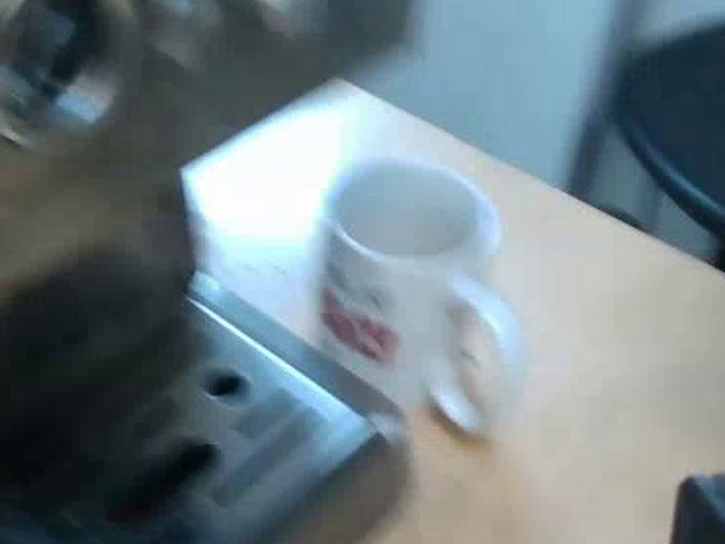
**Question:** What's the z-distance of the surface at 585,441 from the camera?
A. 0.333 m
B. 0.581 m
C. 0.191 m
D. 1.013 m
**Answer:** B.

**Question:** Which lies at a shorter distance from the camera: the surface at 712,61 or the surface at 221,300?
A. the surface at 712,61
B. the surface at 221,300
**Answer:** B.

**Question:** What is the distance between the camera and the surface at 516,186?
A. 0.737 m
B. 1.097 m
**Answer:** A.

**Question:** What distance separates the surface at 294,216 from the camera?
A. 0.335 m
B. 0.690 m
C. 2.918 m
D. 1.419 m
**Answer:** B.

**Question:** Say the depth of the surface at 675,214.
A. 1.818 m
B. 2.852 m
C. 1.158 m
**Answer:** C.

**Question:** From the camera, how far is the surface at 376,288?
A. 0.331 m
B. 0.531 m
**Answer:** B.

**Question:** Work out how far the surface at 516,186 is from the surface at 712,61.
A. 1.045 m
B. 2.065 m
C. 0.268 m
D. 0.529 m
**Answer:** D.

